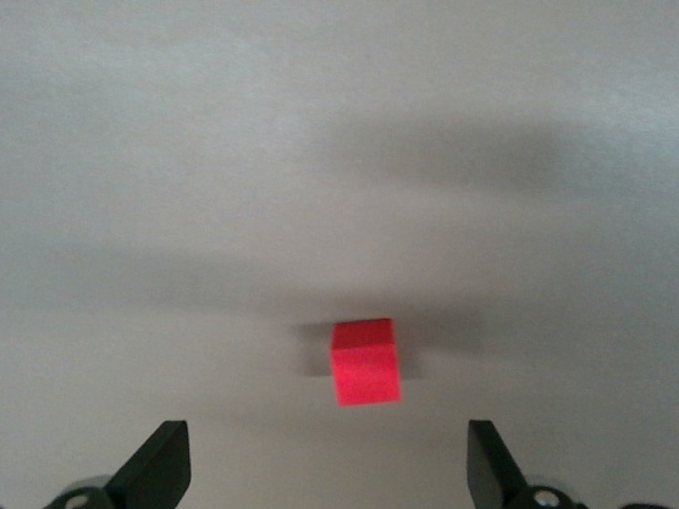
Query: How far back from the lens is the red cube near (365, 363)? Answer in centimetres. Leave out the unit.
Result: 24.1
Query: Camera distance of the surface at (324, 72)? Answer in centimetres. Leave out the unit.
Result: 23.9
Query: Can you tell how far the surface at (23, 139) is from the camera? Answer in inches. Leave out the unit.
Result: 10.3
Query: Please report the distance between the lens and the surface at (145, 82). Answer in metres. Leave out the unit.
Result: 0.247
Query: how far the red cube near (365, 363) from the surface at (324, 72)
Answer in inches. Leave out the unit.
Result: 5.8
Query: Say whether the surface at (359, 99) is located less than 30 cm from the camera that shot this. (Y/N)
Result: Y.
